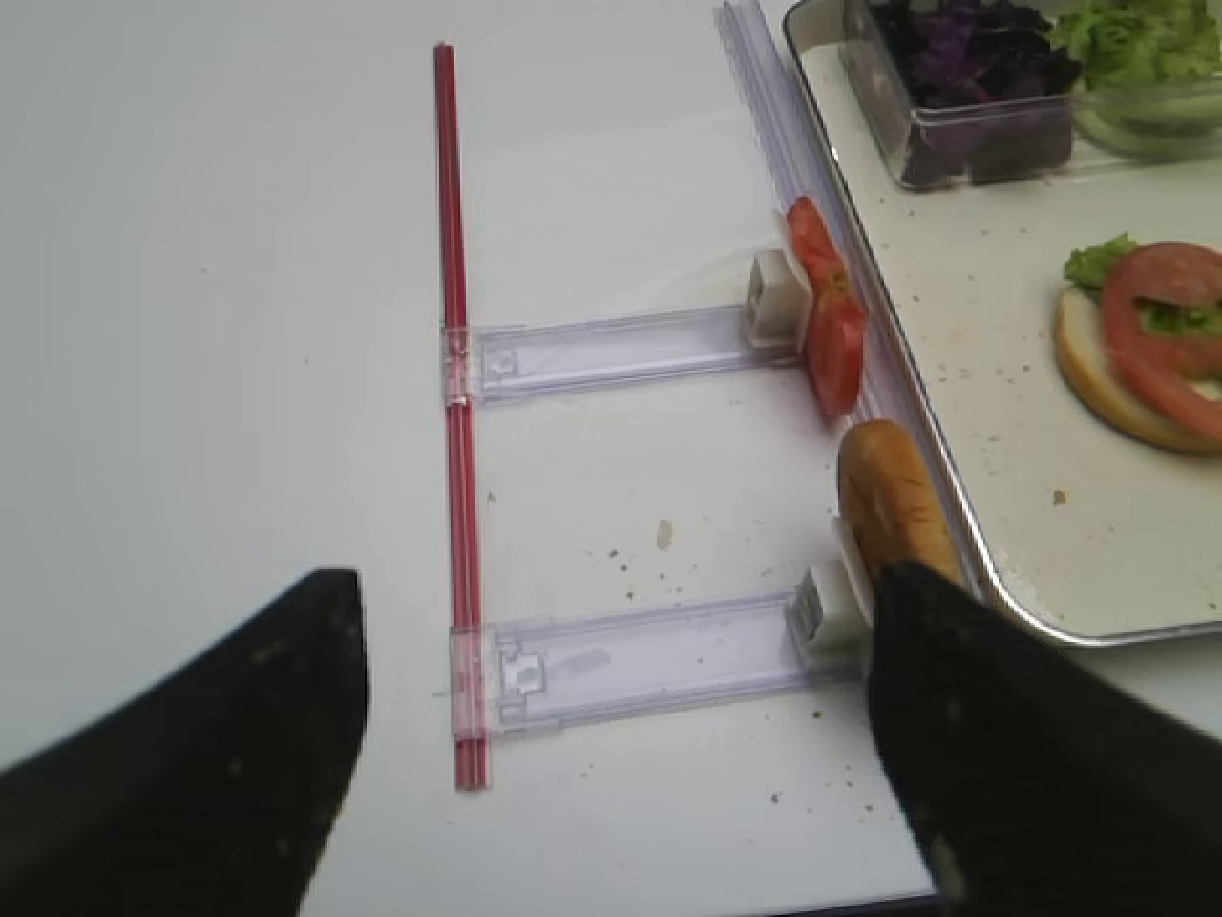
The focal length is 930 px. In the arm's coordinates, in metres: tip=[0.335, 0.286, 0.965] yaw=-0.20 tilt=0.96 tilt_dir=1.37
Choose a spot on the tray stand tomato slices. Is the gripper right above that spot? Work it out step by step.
Tray stand tomato slices: at (829, 325)
Where the gripper would land: (611, 871)
Gap right in the picture ~ 0.085 m
Gap up in the picture ~ 0.181 m
Picture right, in the arm's axes = (cos(yaw), sin(yaw)) = (cos(-0.20), sin(-0.20)) = (0.980, -0.199)
Picture up, in the arm's axes = (-sin(yaw), cos(yaw)) = (0.199, 0.980)
Move = gap right * picture right + gap up * picture up = 0.085 * (0.980, -0.199) + 0.181 * (0.199, 0.980) = (0.119, 0.160) m
Goal = tip + move = (0.335, 0.286) + (0.119, 0.160) = (0.454, 0.446) m
Distance to move = sqrt(0.119**2 + 0.160**2) = 0.199 m
Lined up (within 0.02 m)? 0.199 >= 0.02, so no
